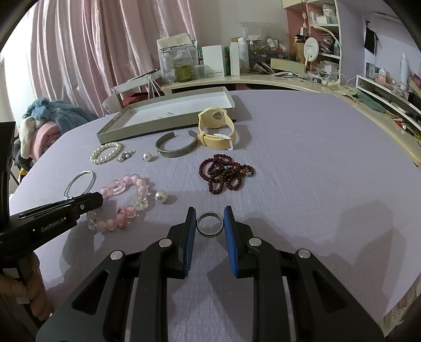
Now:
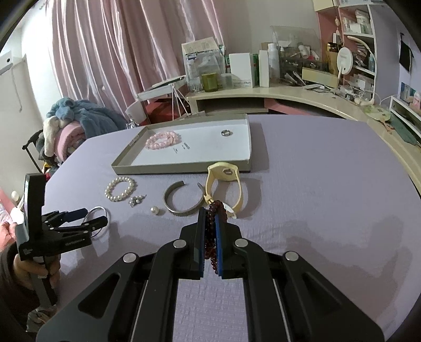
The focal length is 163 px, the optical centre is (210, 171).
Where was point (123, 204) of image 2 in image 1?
[111, 163]
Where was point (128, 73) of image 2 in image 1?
[103, 71]
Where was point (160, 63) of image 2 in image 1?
[134, 60]
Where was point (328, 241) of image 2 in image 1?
[323, 159]
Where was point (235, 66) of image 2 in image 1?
[208, 58]
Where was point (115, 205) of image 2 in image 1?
[103, 166]
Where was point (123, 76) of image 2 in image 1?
[99, 75]
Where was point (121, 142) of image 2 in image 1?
[102, 124]
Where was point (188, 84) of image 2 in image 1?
[163, 77]
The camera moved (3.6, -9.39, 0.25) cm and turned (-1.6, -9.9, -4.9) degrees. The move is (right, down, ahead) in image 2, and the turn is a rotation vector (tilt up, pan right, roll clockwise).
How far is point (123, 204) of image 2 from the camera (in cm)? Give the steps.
Same point in image 1: (111, 163)
Lens distortion: too large to triangulate
Estimated depth: about 26.1 cm
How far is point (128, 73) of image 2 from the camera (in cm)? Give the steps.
Same point in image 1: (103, 71)
Lens distortion: too large to triangulate
Estimated depth: about 89.4 cm
